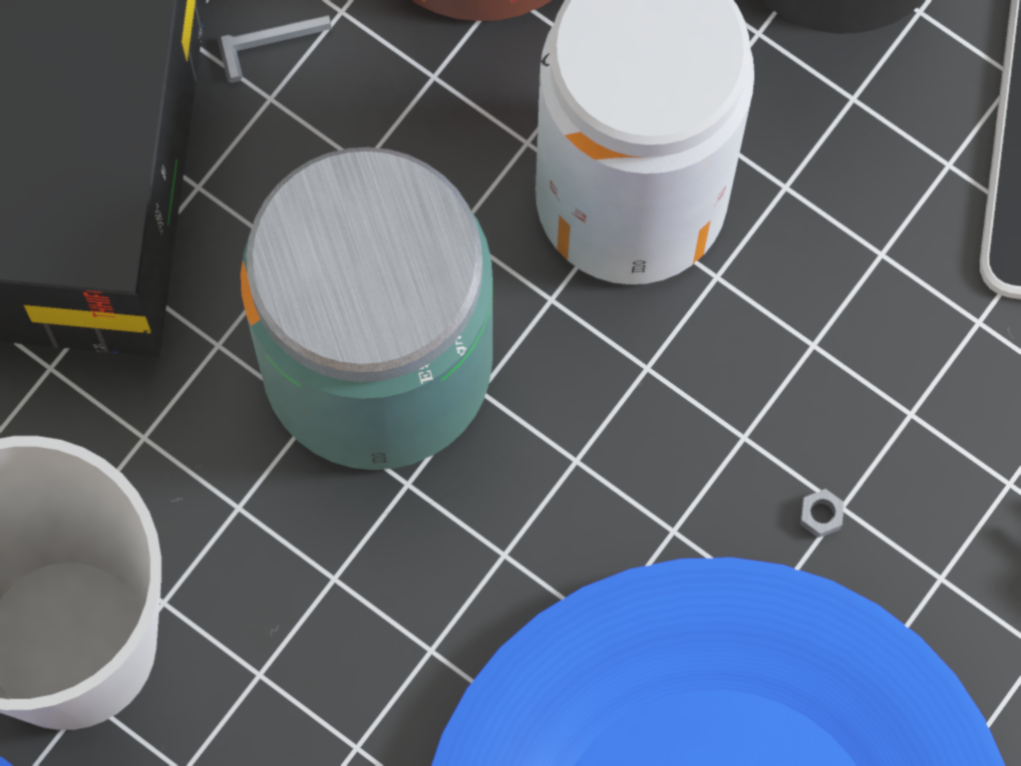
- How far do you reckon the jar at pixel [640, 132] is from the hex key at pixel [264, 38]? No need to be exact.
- 19 cm.
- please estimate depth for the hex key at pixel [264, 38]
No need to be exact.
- 109 cm.
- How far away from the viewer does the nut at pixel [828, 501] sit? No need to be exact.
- 105 cm.
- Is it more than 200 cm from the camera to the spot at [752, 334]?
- No.
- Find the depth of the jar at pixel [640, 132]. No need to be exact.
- 94 cm.
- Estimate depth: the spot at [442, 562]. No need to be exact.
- 105 cm.
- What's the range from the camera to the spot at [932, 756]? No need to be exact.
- 102 cm.
